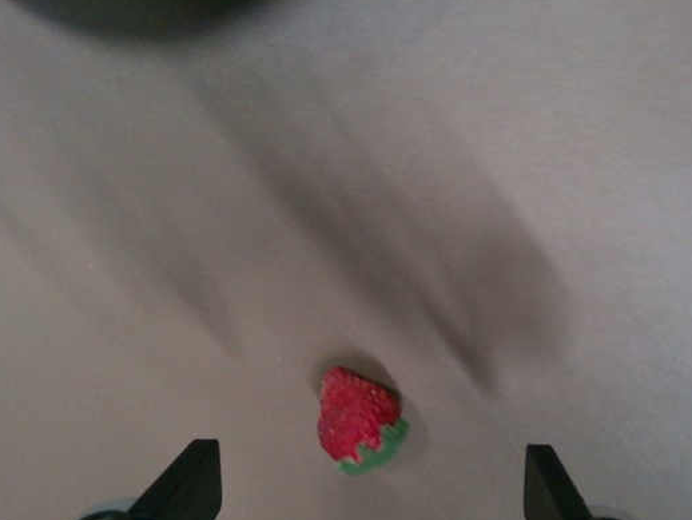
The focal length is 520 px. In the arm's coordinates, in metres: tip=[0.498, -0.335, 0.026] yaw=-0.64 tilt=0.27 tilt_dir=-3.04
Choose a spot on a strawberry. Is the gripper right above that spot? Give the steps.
Strawberry: at (362, 428)
Going straight down, the gripper lands at: (384, 447)
Offset right in the image ≈ -0.007 m
Offset up in the image ≈ 0.007 m
Image right, in the arm's axes = (cos(yaw), sin(yaw)) = (cos(-0.64), sin(-0.64)) = (0.802, -0.597)
Image up, in the arm's axes = (-sin(yaw), cos(yaw)) = (0.597, 0.802)
Move = offset right · image right + offset up · image up = -0.007 · (0.802, -0.597) + 0.007 · (0.597, 0.802) = (-0.001, 0.010) m
New position = tip + move = (0.498, -0.335) + (-0.001, 0.010) = (0.497, -0.325) m
Distance to move = √((-0.001)² + 0.010²) = 0.010 m
Lined up (within 0.02 m)? 0.010 < 0.02, so yes
